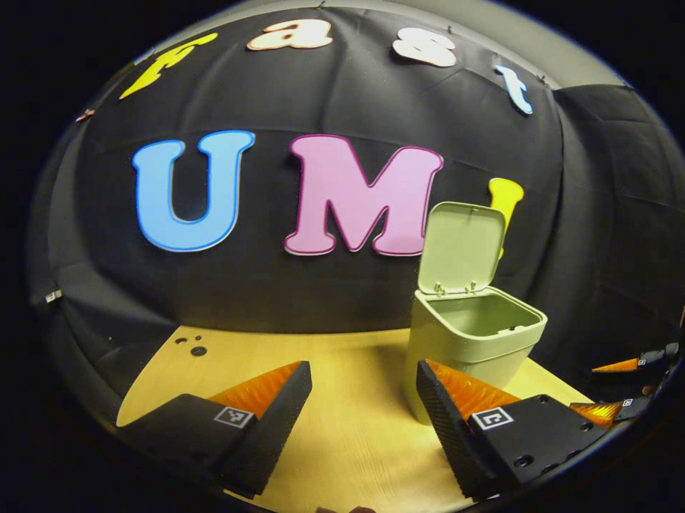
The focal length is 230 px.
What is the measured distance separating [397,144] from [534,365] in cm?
79.8

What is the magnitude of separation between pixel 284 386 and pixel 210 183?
455 mm

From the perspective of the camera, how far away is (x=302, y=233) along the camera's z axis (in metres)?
0.48

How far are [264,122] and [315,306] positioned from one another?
513 mm

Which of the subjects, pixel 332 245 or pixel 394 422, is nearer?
pixel 394 422

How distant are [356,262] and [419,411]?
0.41 metres

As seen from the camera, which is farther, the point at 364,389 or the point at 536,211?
the point at 536,211

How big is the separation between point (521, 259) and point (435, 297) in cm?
53.0

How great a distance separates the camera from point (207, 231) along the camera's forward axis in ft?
1.41

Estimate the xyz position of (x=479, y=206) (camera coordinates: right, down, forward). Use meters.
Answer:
(0.260, -0.110, 0.371)

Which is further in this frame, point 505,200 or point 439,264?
point 505,200

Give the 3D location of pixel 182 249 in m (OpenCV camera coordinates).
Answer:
(-0.368, -0.022, 0.431)

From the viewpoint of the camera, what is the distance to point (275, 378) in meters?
0.12

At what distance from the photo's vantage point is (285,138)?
40.5 cm

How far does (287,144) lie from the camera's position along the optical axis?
0.41 metres

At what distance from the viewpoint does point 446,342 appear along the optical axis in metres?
0.27

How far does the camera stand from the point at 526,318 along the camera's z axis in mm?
298

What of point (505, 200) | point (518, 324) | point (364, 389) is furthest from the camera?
point (505, 200)

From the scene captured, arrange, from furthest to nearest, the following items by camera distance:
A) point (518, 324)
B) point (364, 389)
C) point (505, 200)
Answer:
point (505, 200) → point (364, 389) → point (518, 324)

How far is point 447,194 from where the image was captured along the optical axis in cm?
51.0

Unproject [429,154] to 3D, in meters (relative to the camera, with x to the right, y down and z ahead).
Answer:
(0.204, -0.280, 0.470)

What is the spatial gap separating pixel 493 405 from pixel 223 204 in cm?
51.6

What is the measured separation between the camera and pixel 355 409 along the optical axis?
37.3cm
